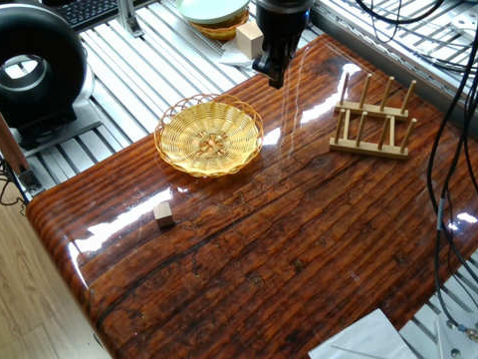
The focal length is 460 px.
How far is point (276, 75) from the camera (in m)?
0.71
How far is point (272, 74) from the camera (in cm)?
69.1
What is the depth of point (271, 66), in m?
0.67
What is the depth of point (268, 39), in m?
0.65
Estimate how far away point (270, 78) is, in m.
0.74
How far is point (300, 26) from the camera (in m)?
0.64
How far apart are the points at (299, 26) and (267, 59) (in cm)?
6.6
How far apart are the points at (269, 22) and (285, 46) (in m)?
0.05
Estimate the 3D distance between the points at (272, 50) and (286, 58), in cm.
4.9
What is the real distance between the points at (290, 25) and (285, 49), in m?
0.05
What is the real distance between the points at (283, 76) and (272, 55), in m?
0.08
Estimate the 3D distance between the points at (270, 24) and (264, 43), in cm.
3.5
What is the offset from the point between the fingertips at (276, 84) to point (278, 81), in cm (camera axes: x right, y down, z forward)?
0.3, -0.1, -1.9
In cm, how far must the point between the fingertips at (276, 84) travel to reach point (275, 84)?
2.1
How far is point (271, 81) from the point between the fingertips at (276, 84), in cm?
2.2
